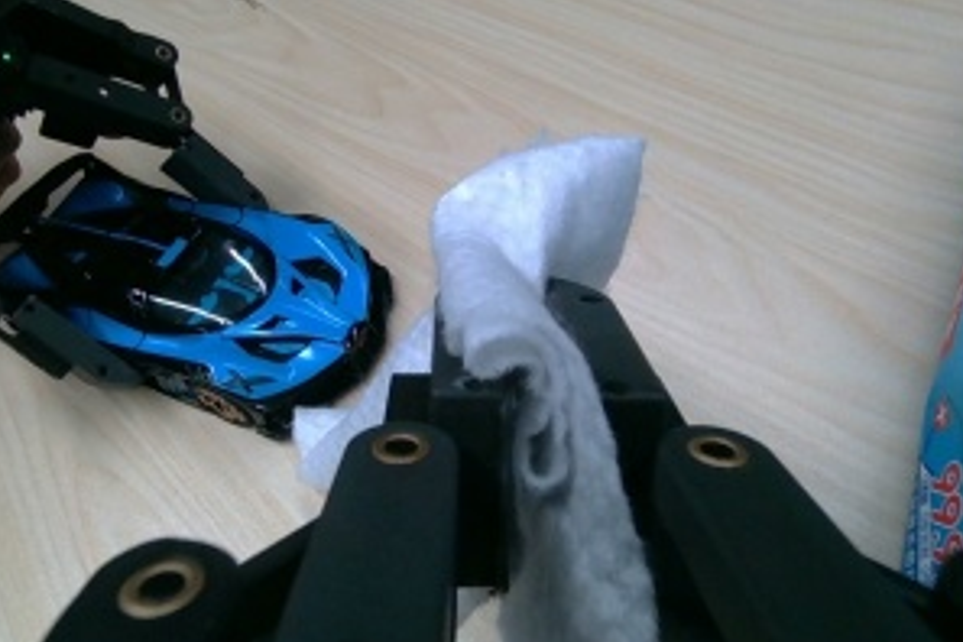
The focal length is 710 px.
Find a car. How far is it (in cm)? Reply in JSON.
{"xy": [235, 296], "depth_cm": 21.6}
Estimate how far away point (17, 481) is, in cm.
21.7
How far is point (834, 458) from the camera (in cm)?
17.0
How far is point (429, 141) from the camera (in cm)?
28.4
